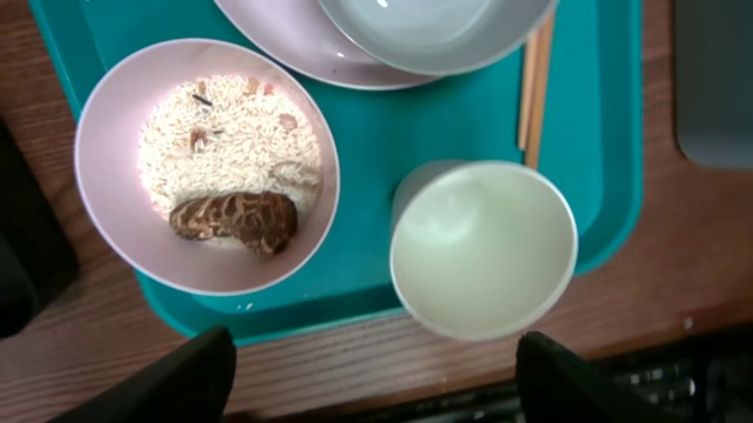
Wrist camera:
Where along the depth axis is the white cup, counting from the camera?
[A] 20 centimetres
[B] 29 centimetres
[A]

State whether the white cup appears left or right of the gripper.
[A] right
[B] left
[A]

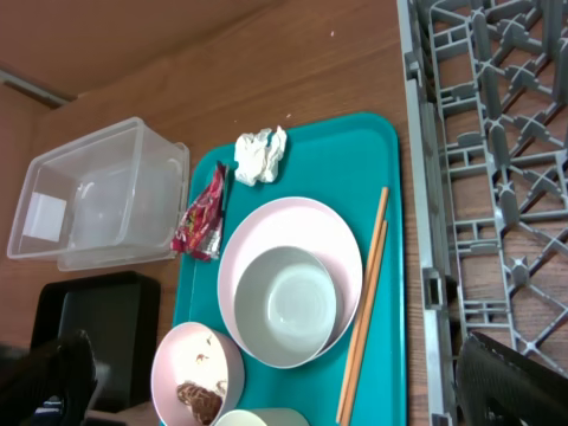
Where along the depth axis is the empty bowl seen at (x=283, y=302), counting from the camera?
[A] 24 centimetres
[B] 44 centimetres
[B]

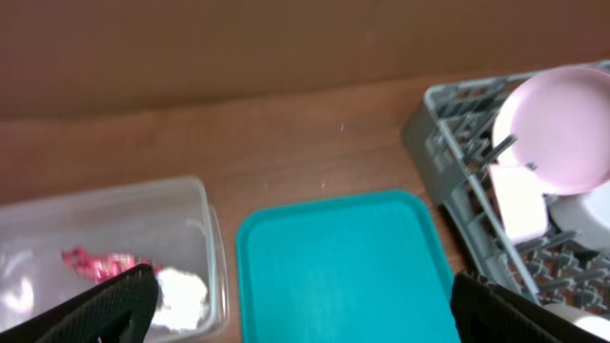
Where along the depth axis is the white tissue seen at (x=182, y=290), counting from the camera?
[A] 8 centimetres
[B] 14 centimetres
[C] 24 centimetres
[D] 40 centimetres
[D]

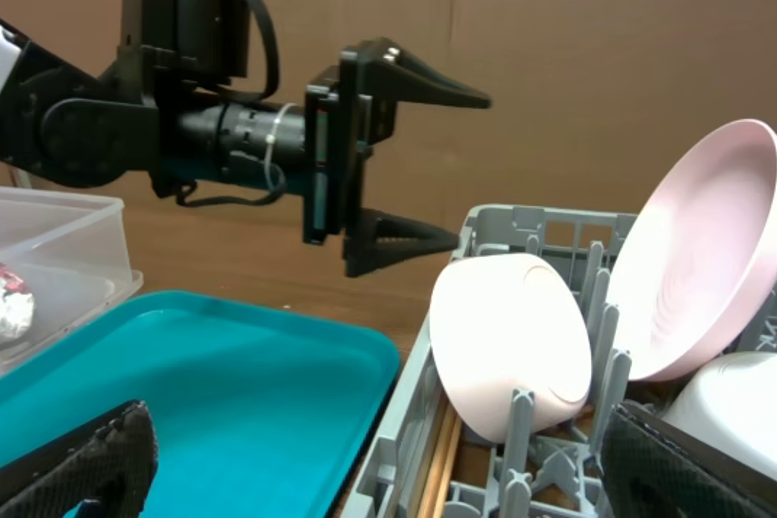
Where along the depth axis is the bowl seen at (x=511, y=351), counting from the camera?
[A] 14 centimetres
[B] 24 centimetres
[B]

